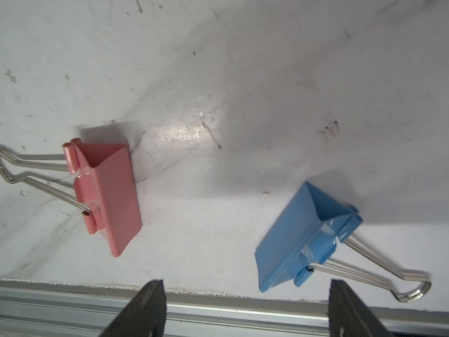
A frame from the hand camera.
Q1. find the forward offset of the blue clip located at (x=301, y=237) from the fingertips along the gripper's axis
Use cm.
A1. 1.3 cm

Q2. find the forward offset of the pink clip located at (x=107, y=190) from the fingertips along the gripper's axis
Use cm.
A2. 2.5 cm

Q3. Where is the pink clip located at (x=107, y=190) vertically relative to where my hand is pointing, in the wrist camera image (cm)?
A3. 2.6 cm up

